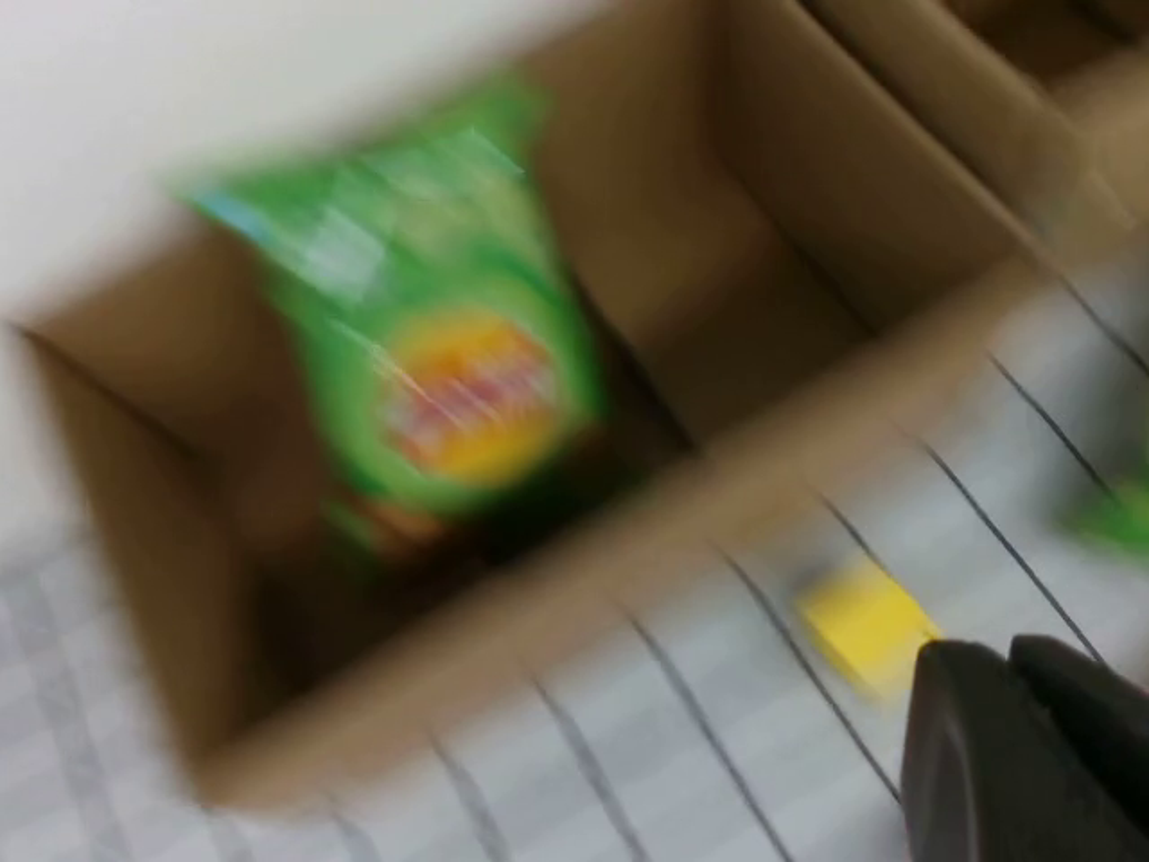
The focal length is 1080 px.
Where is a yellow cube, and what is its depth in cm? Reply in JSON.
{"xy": [868, 620], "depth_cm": 42.8}
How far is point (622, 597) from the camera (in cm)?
38.6
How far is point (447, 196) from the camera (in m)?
0.412
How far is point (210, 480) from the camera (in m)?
0.546
